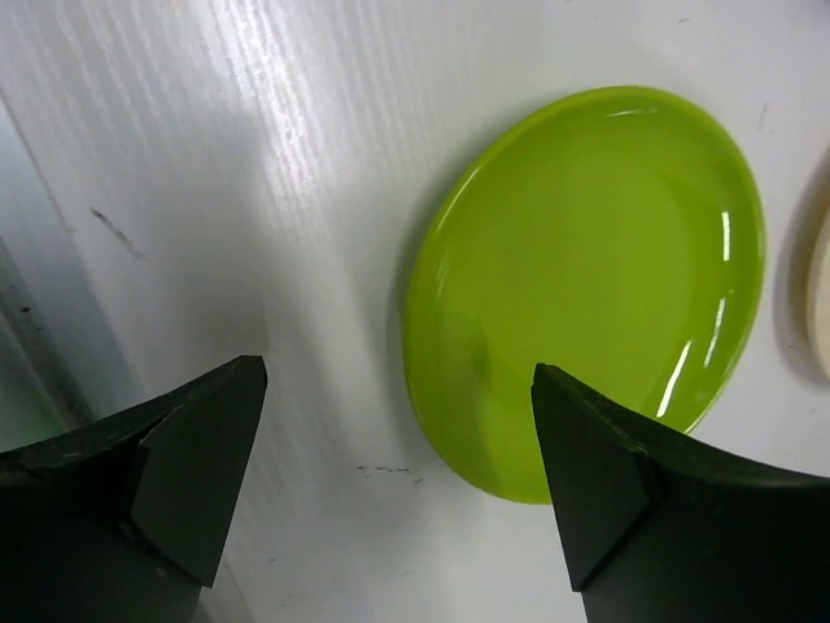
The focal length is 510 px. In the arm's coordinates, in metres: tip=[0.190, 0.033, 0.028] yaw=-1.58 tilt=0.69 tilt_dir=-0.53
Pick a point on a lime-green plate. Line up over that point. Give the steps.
Lime-green plate: at (594, 249)
Going straight down, the gripper lands at: (371, 347)
Gap right in the image ≈ 0.084 m
Gap up in the image ≈ 0.028 m
Image right, in the arm's axes = (cos(yaw), sin(yaw)) = (cos(-1.58), sin(-1.58)) = (-0.009, -1.000)
Image up, in the arm's axes = (-sin(yaw), cos(yaw)) = (1.000, -0.009)
Move = gap right × image right + gap up × image up = 0.084 × (-0.009, -1.000) + 0.028 × (1.000, -0.009) = (0.027, -0.084) m
Target = tip + move = (0.190, 0.033) + (0.027, -0.084) = (0.217, -0.051) m
Length of the move = √(0.027² + (-0.084)²) = 0.088 m
Lined up before moving (within 0.02 m)? 0.088 ≥ 0.02, so no
